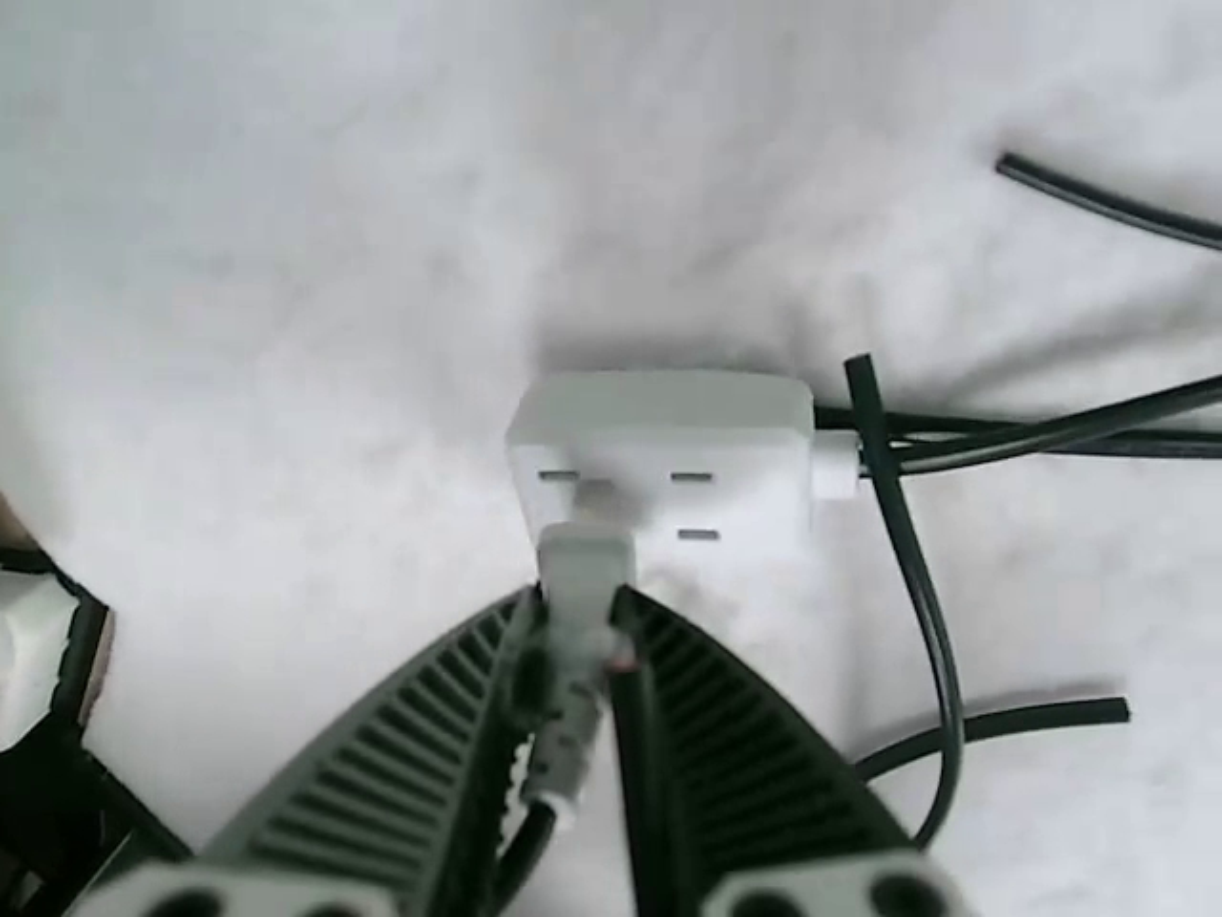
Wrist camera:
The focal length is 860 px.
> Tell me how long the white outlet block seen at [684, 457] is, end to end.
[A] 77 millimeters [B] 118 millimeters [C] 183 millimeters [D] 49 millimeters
[D] 49 millimeters
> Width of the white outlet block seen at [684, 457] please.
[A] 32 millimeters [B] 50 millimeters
[A] 32 millimeters
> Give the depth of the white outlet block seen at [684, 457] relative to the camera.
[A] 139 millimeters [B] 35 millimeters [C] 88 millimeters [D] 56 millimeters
[A] 139 millimeters
